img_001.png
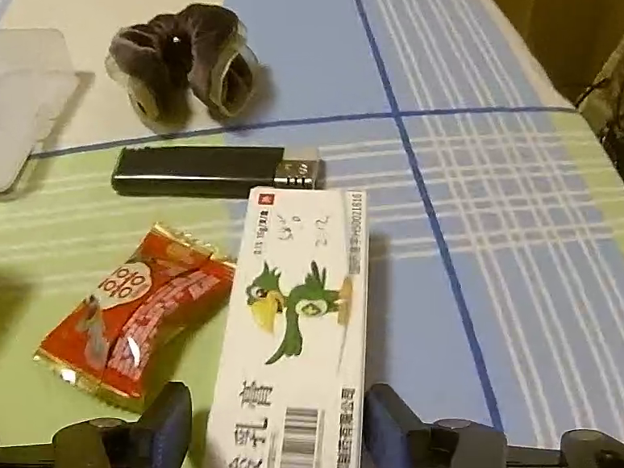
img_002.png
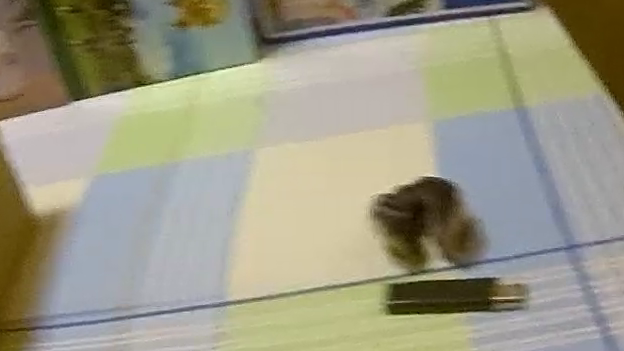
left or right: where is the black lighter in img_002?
right
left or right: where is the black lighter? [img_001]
left
